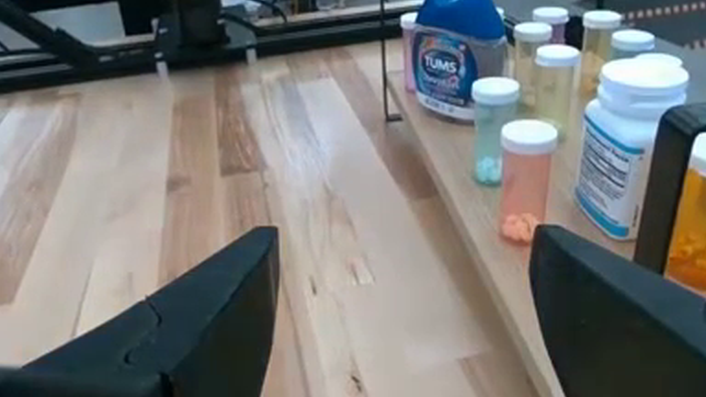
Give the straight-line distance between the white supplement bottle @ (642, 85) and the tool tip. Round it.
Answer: 0.21 m
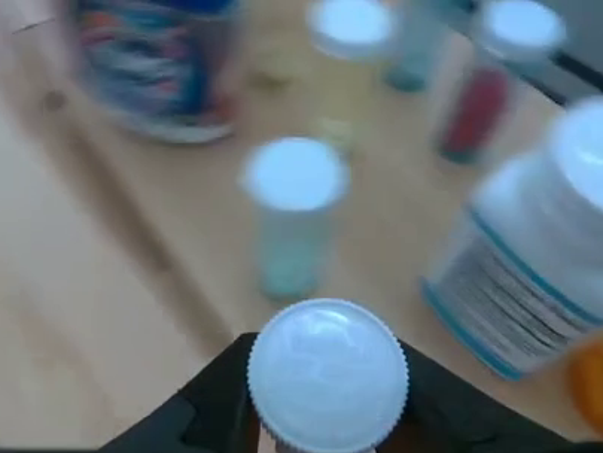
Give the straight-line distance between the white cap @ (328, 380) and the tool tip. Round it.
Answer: 0.03 m
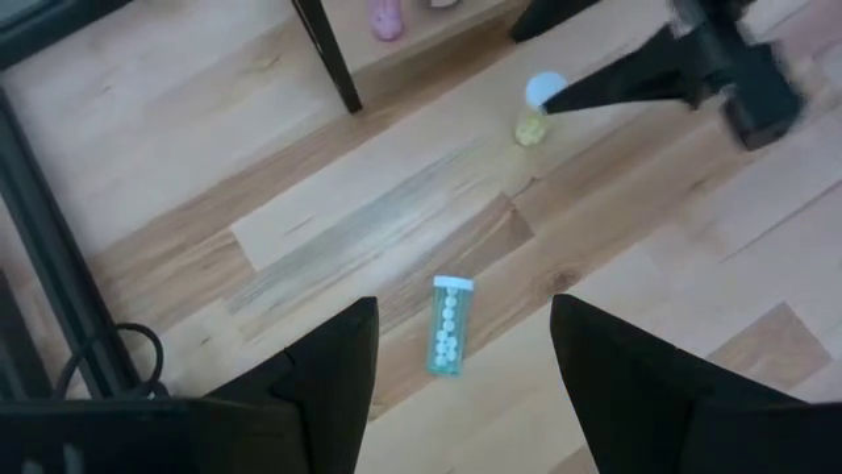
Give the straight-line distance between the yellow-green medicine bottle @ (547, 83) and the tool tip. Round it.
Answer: 0.21 m
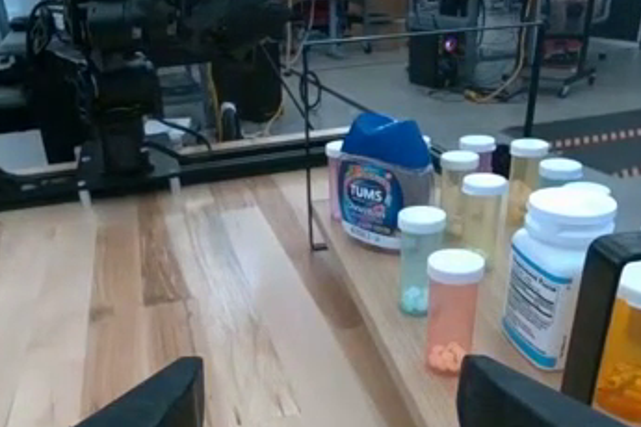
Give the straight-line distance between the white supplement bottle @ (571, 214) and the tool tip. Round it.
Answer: 0.21 m
